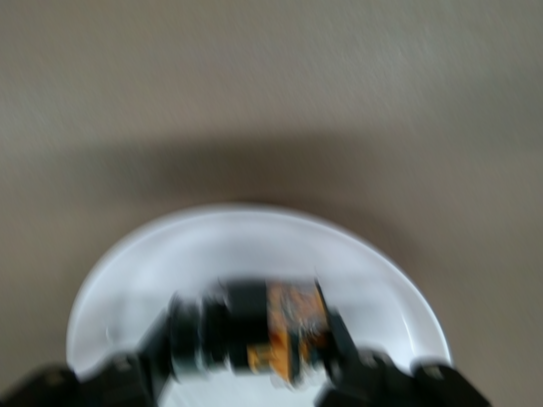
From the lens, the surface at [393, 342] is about 6.3 inches away.
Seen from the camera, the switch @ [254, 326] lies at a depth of 5.1 inches.
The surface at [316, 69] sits 5.3 inches from the camera.
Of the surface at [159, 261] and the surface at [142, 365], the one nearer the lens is the surface at [142, 365].
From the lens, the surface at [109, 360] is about 4.3 inches away.
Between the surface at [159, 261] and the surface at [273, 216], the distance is 2.4 inches.
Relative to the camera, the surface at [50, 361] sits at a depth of 7.4 inches.
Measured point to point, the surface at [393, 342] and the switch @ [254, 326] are 3.0 inches apart.
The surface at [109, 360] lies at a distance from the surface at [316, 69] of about 5.3 inches.
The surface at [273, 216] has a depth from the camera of 5.5 inches.
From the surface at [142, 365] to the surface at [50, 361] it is 4.6 inches.
